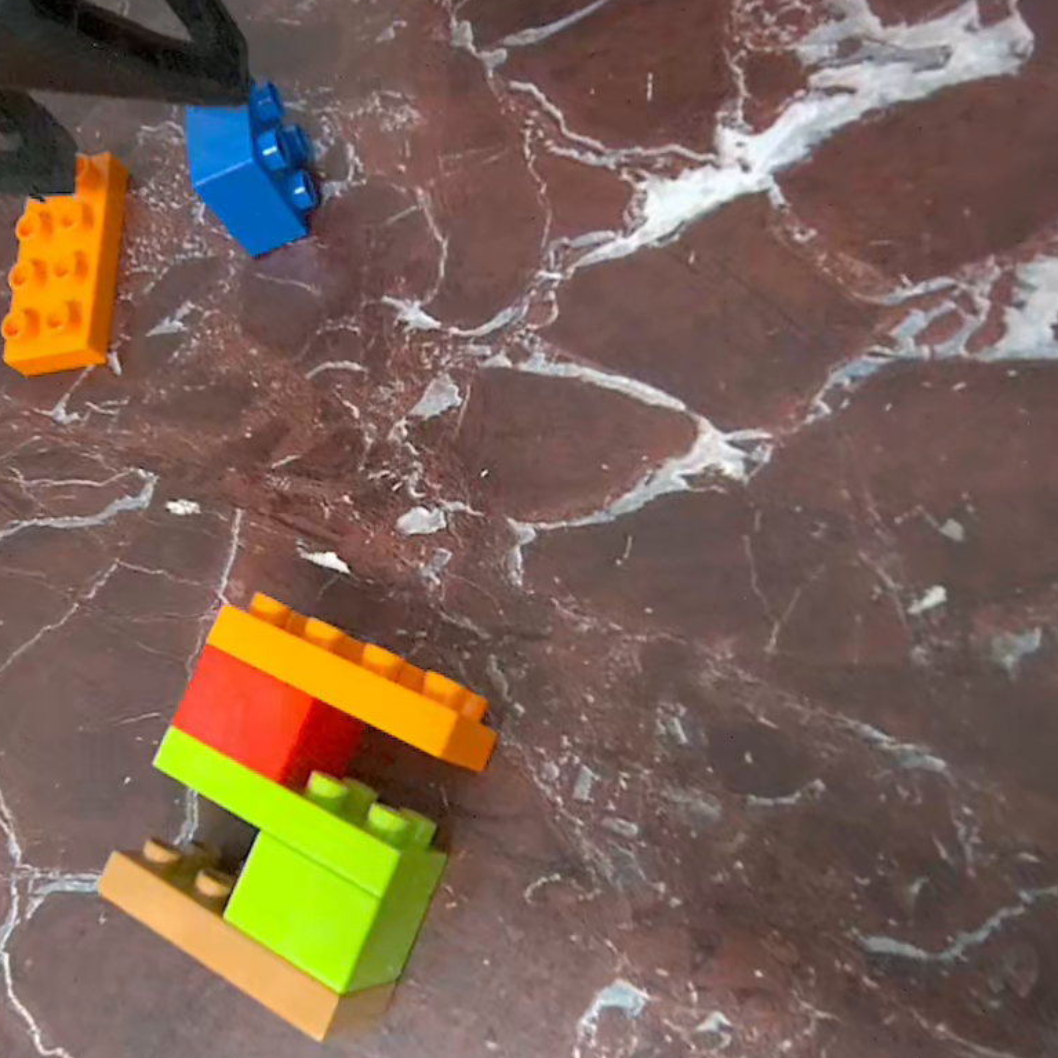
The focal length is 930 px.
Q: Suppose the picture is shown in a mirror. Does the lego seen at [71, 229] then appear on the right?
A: Yes.
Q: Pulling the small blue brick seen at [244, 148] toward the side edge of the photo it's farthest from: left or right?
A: Right.
